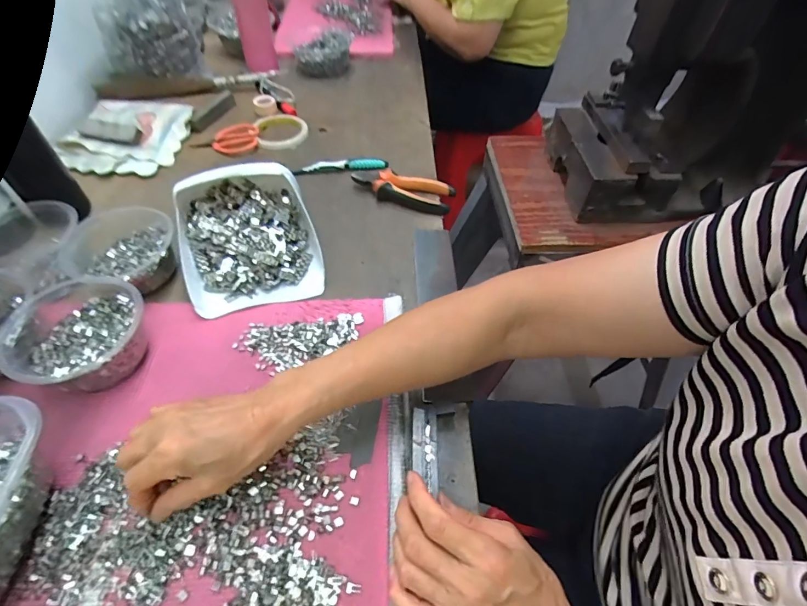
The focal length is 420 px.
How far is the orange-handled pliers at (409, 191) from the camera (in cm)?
60.7
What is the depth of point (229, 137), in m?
0.676
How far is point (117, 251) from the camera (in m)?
0.466
